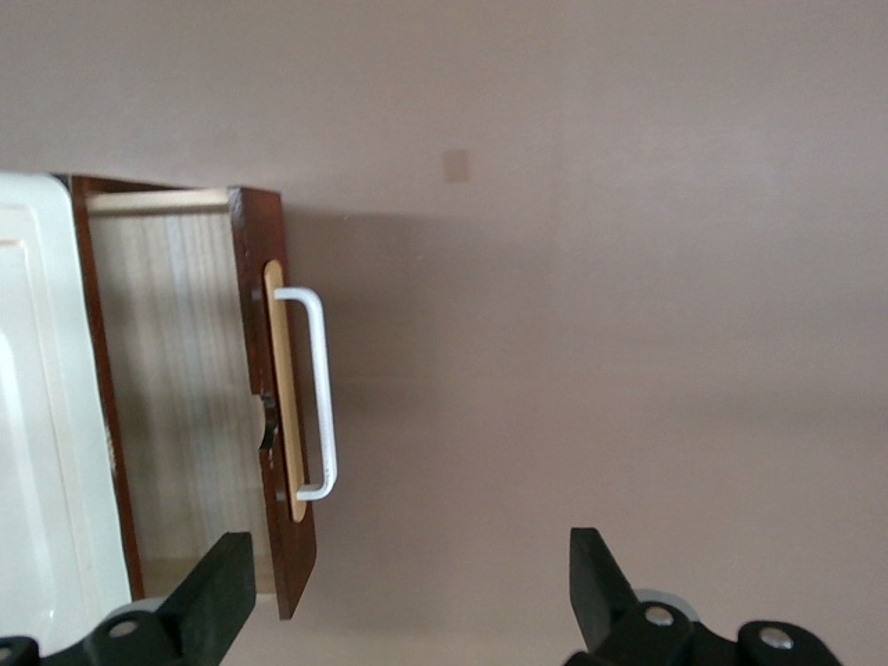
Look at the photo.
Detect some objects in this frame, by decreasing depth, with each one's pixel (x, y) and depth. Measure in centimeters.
brown wooden drawer: [178, 310]; 40.2 cm
white plastic tray: [63, 561]; 33.6 cm

